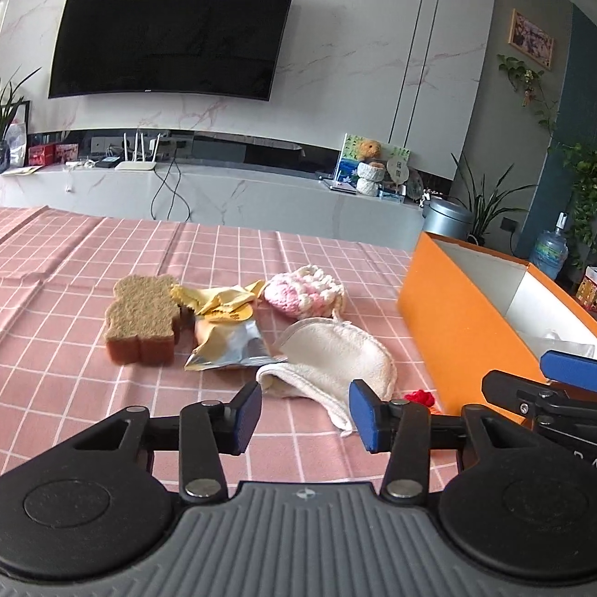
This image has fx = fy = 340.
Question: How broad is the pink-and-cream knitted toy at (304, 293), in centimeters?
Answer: roughly 9.7 cm

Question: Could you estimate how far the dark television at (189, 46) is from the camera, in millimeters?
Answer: roughly 1211 mm

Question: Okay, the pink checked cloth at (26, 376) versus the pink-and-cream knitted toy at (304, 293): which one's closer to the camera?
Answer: the pink checked cloth

